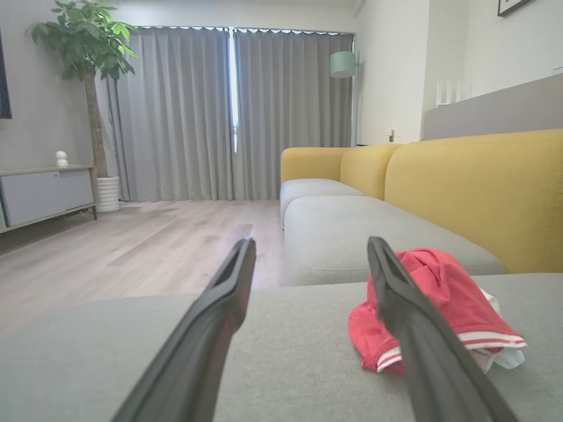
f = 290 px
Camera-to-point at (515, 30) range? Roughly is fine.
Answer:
~5 ft
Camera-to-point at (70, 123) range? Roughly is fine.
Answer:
~10 ft
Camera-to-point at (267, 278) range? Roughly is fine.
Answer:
~5 ft
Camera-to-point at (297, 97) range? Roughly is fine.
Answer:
~12 ft
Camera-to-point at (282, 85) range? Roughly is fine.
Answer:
~12 ft
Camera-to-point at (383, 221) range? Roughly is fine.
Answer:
~3 ft
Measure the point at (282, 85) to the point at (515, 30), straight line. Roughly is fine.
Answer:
~9 ft
